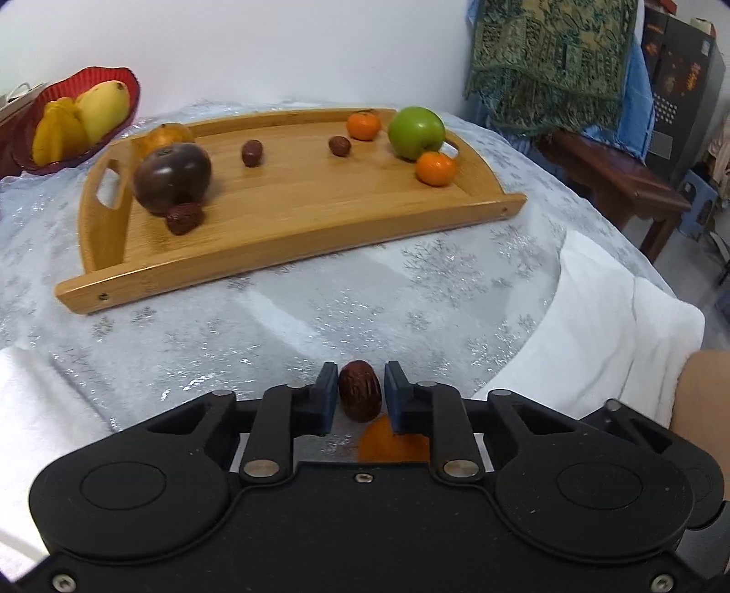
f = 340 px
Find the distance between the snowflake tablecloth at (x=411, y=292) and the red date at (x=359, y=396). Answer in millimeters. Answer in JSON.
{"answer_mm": 95}

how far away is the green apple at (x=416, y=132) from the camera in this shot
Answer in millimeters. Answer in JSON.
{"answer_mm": 308}

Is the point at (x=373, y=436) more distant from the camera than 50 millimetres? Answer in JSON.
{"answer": true}

